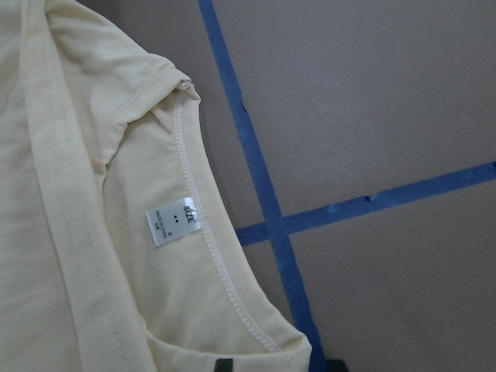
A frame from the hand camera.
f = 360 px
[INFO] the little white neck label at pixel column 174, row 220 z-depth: 19.2 cm
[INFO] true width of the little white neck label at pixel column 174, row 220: 2.6 cm
